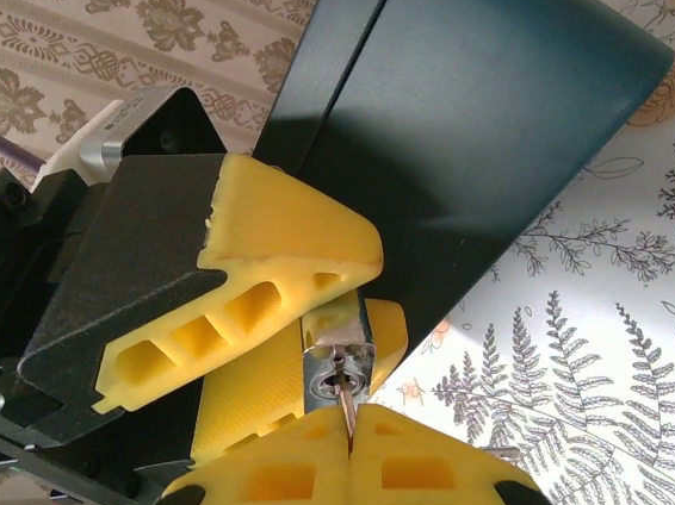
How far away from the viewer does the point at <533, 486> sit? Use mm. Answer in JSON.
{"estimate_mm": 62}
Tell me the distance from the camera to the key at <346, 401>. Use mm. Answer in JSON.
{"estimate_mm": 92}
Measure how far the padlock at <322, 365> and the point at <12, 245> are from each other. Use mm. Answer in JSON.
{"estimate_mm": 76}
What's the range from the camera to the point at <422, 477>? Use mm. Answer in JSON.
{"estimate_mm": 72}
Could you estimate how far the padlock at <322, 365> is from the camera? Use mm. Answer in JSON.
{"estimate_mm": 96}
